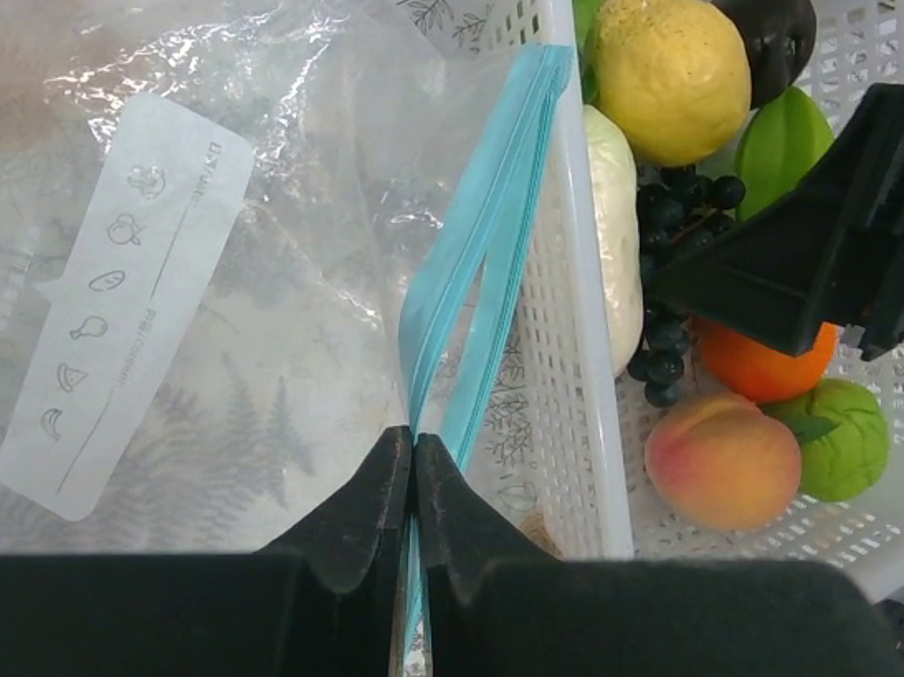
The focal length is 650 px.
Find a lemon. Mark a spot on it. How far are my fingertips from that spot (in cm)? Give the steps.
Where the fingertips would meet: at (412, 447), depth: about 14.9 cm
Lemon: at (671, 70), depth: about 28.4 cm
Forward = object depth - fingertip depth = 28.4 - 14.9 = 13.5 cm
Right of the fingertips: about 11.4 cm
Down from the fingertips: about -15.1 cm
Distance = sqrt(forward^2 + right^2 + down^2) = sqrt(13.5^2 + 11.4^2 + (-15.1)^2) = 23.2 cm
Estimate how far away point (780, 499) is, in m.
0.33
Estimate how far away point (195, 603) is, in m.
0.03
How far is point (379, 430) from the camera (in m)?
0.32
